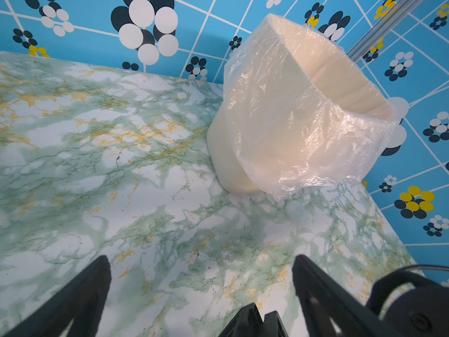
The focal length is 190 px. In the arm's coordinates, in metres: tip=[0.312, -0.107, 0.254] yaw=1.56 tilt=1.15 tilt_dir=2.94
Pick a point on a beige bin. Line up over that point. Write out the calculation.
Beige bin: pixel (304, 116)
Spot straight below the gripper: (133, 293)
Offset right in the picture ≈ 0.130 m
Offset up in the picture ≈ 0.152 m
Picture right, in the arm's axes = (cos(yaw), sin(yaw)) = (cos(1.56), sin(1.56)) = (0.011, 1.000)
Picture up, in the arm's axes = (-sin(yaw), cos(yaw)) = (-1.000, 0.011)
Move = offset right × picture right + offset up × picture up = 0.130 × (0.011, 1.000) + 0.152 × (-1.000, 0.011) = (-0.151, 0.132) m
New position = tip + move = (0.312, -0.107) + (-0.151, 0.132) = (0.161, 0.025) m
Length of the move = √((-0.151)² + 0.132²) = 0.201 m
Already lined up (within 0.02 m)? 0.201 ≥ 0.02, so no
